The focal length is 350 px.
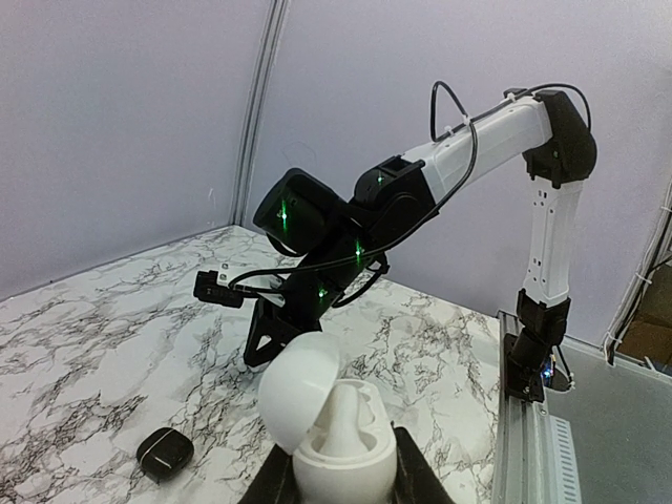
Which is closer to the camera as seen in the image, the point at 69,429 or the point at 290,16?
the point at 69,429

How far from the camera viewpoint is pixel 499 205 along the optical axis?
0.699 meters

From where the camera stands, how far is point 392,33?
2.263 ft

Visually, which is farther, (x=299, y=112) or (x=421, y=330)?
(x=299, y=112)

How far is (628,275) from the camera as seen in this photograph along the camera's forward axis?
2.008 feet

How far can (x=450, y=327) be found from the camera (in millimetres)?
643

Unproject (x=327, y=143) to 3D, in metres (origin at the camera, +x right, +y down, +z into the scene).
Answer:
(-0.037, -0.279, 0.825)

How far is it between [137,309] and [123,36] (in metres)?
0.475

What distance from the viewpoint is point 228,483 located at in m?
0.269

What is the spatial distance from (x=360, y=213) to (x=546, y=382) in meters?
0.452

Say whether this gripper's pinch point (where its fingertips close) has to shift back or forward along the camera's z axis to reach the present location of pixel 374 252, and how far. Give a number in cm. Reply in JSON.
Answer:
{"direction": "forward", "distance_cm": 25.2}

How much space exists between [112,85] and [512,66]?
30.68 inches

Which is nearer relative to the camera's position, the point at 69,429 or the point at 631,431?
the point at 69,429

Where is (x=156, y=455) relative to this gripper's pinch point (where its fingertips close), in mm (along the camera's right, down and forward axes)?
(-165, 120, 159)

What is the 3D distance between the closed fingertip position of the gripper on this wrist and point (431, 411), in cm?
37.2

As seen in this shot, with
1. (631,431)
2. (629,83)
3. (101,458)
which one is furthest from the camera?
(629,83)

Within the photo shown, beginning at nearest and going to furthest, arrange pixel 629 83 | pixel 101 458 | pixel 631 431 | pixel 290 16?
pixel 101 458, pixel 631 431, pixel 629 83, pixel 290 16

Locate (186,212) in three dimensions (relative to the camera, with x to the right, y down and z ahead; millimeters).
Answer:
(-370, -110, 783)

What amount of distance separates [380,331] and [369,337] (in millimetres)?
32

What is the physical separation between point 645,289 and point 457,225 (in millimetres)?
470

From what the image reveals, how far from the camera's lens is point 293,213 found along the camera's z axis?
32.3cm

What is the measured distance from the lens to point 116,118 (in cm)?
52.1

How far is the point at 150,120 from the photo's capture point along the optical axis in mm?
596

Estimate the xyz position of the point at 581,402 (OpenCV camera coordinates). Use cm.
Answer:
(40.5, 24.3, 47.4)

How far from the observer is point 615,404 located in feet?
1.562

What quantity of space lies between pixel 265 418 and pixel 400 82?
78.9 cm

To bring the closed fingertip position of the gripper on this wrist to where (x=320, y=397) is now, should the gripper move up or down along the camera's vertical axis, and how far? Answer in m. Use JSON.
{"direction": "up", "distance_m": 0.025}
